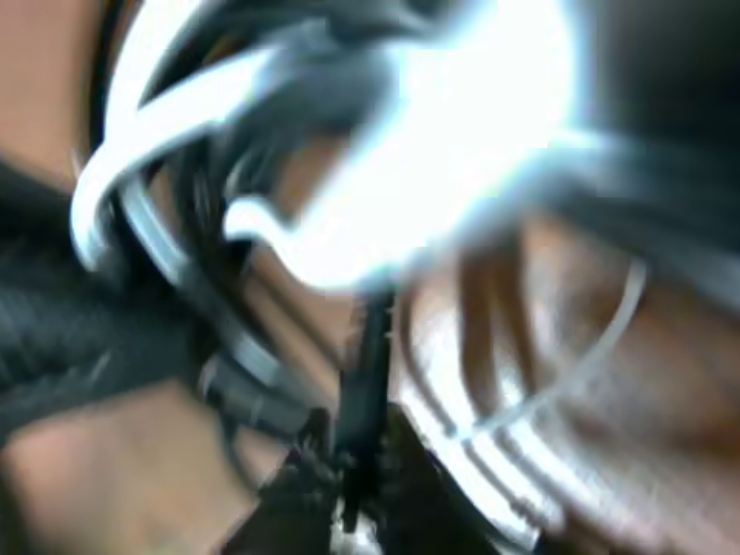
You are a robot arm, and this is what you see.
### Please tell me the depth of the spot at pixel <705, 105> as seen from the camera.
9.5 cm.

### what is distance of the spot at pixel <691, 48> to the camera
9.6 cm.

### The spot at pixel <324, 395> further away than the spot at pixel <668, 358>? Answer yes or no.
Yes.

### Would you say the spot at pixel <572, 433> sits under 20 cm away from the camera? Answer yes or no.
Yes.

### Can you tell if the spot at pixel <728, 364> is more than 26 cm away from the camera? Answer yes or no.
No.

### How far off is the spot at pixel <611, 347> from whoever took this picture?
11.8 cm.

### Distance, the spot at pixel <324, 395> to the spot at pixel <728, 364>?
11.3 cm.

